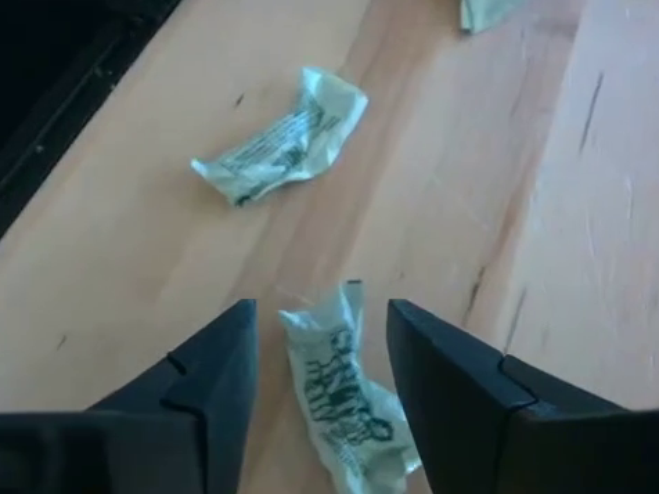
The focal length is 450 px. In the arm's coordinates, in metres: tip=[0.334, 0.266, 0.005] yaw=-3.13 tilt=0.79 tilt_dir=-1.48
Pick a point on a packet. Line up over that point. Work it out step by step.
Packet: at (334, 363)
Spot straight below the gripper: (333, 325)
Error right in the image ≈ 0.000 m
Error up in the image ≈ -0.009 m
Image right, in the arm's axes = (cos(yaw), sin(yaw)) = (cos(-3.13), sin(-3.13)) = (-1.000, -0.012)
Image up, in the arm's axes = (-sin(yaw), cos(yaw)) = (0.012, -1.000)
Move = error right · image right + error up · image up = 0.000 · (-1.000, -0.012) + (-0.009) · (0.012, -1.000) = (0.000, 0.009) m
New position = tip + move = (0.334, 0.266) + (0.000, 0.009) = (0.334, 0.275) m
Distance to move = √(0.000² + 0.009²) = 0.009 m
Lined up to begin with (within 0.02 m)? 0.009 < 0.02, so yes
